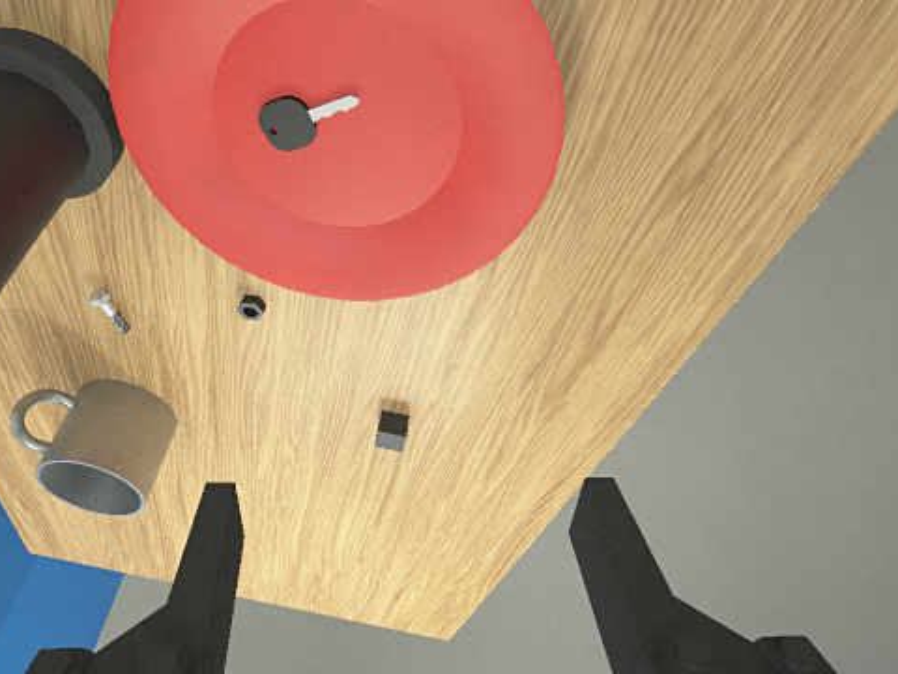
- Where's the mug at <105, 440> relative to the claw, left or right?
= left
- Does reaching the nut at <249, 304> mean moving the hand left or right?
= left
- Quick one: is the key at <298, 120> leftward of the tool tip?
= Yes
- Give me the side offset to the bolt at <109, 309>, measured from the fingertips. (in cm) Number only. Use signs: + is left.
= 18.1
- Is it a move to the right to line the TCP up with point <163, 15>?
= No
